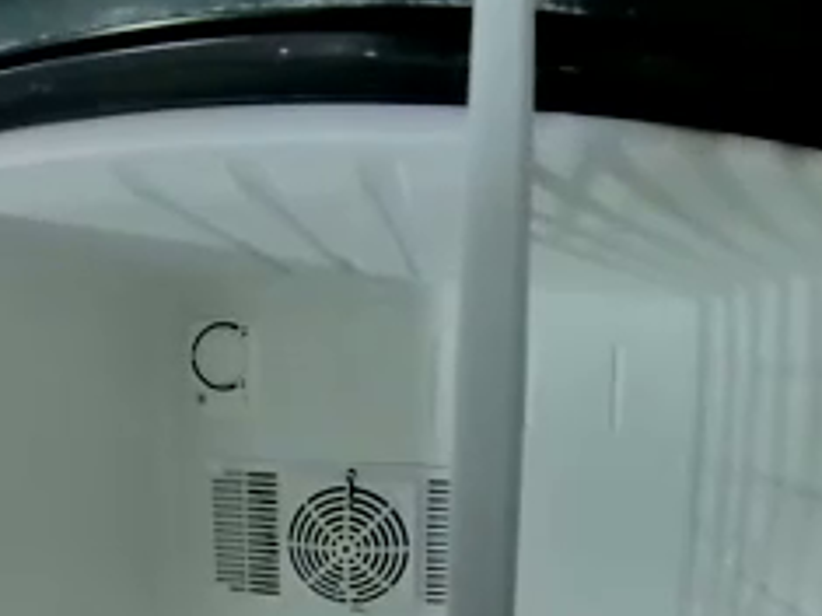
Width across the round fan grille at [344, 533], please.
8.3 centimetres
